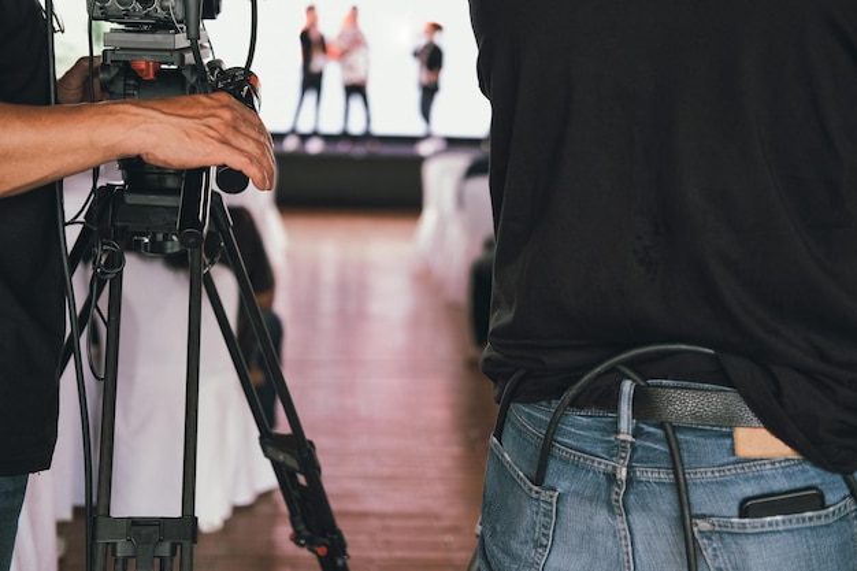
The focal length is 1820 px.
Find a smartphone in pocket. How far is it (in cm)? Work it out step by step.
Pixel: (782, 503)
Opposite edges: (738, 510), (823, 497)
Span in pixels = √((823 - 738)² + (510 - 497)²) = 86 px
Actual span ≈ 7.2 cm
Depth = focal length · actual span / span in pixels = 1820 · 7.2 / 86 = 152.4 cm
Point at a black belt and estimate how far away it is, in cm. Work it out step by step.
Pixel: (683, 405)
Opposite edges: (594, 399), (755, 415)
Span in pixels = √((755 - 594)² + (415 - 399)²) = 162 px
Actual span ≈ 13.4 cm
Depth = focal length · actual span / span in pixels = 1820 · 13.4 / 162 = 150.5 cm
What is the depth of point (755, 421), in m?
1.513
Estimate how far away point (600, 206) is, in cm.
154.8
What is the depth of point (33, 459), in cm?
174.8
